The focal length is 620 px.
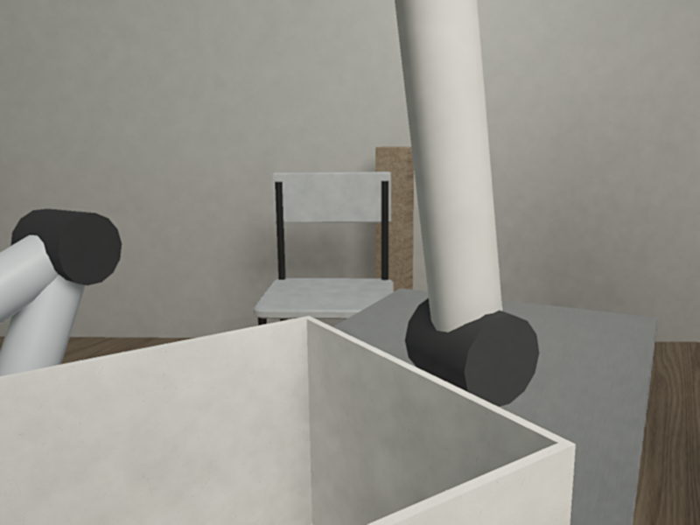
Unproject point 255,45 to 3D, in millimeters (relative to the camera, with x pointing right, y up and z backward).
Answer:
(-419, 968, -2763)

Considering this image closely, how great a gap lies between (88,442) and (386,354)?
0.245 m

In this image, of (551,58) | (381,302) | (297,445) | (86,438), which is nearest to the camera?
(86,438)

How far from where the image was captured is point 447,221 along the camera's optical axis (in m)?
0.660

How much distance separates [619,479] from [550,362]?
363 mm

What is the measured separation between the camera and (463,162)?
639 millimetres

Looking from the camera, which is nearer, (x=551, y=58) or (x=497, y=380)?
(x=497, y=380)

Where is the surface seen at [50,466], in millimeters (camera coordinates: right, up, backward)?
(-231, -157, -477)

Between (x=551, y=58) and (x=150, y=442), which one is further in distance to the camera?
(x=551, y=58)

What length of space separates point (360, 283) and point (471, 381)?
1556 mm

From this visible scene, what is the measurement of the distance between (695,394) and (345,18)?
2089mm

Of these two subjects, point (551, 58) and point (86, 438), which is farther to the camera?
point (551, 58)

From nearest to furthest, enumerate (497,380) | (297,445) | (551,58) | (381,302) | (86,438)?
(86,438), (297,445), (497,380), (381,302), (551,58)

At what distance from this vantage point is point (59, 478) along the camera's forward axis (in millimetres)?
483

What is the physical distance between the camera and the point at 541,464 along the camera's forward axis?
1.088 ft

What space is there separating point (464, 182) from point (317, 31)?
90.76 inches

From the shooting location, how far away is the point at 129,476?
0.513 meters

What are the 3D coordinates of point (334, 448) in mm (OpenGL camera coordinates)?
(-14, -170, -569)

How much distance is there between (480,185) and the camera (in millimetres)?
652

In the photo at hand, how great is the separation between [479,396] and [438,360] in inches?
2.36

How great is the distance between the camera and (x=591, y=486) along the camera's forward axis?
695mm

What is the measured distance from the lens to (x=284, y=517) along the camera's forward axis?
0.608 m

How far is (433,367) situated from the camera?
724 millimetres
